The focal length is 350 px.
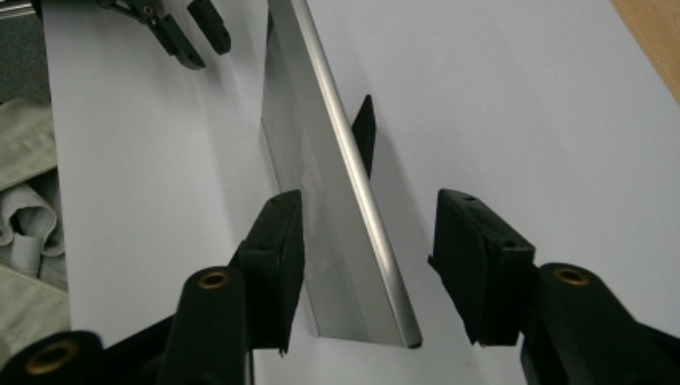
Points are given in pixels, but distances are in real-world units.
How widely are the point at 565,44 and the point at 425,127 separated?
15.9cm

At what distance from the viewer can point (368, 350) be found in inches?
9.41

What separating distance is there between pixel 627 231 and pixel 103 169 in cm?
41.0

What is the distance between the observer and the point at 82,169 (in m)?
0.270

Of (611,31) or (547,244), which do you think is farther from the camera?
(611,31)

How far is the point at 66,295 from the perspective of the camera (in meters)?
0.289

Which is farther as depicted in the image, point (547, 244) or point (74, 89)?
point (74, 89)

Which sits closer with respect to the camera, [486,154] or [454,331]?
[454,331]

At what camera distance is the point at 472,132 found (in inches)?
11.29

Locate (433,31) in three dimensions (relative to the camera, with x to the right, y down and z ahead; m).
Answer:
(0.085, -0.145, 0.313)

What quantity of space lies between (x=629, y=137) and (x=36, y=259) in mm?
506

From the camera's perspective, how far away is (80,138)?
27.7 centimetres

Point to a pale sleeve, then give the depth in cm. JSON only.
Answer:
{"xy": [24, 209], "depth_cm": 29.8}

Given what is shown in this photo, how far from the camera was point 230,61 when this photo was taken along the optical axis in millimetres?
300

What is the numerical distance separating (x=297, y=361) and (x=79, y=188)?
21.0cm

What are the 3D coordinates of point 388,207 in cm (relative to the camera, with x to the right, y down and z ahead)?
(3.8, 1.2, 26.7)

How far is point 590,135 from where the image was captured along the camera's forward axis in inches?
11.36

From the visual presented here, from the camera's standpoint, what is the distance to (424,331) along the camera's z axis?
0.243 metres
